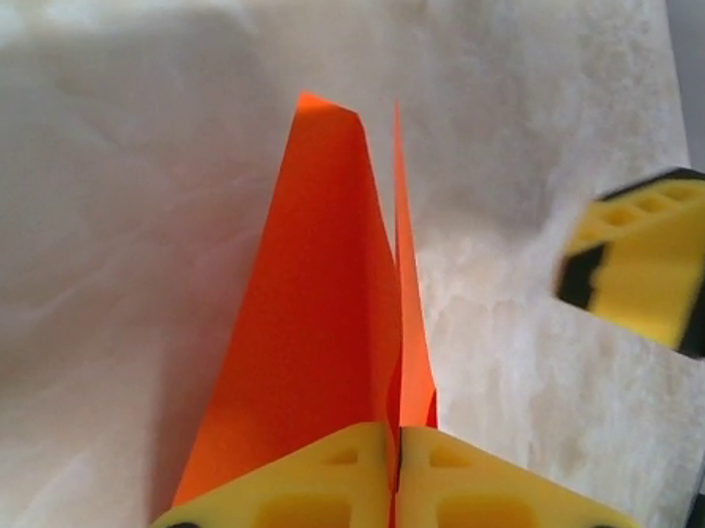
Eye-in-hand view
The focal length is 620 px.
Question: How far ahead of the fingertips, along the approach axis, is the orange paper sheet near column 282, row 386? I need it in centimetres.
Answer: The remaining forward travel before the fingers are even with the orange paper sheet near column 282, row 386 is 4.0 cm.

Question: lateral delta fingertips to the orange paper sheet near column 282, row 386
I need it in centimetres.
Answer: Measured sideways from the fingers, the position of the orange paper sheet near column 282, row 386 is 2.5 cm to the left.

